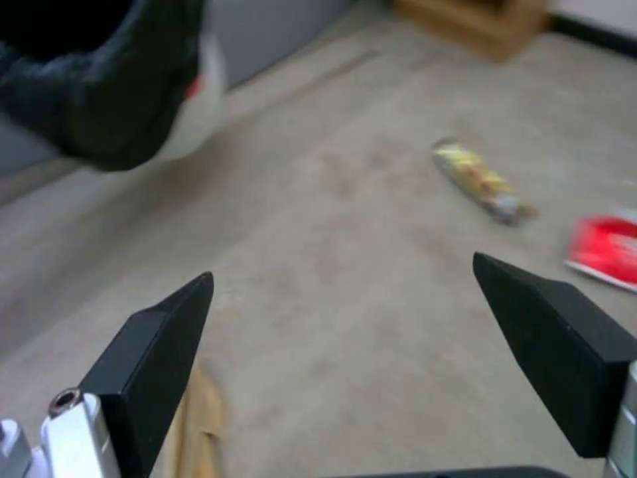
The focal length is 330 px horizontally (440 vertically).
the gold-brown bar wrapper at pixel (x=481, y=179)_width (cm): 7
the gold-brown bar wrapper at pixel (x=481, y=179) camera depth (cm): 65
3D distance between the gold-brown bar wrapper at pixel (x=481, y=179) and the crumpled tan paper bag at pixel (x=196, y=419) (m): 0.60
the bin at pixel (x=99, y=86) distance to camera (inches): 14
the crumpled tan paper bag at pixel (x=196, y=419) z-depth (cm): 42
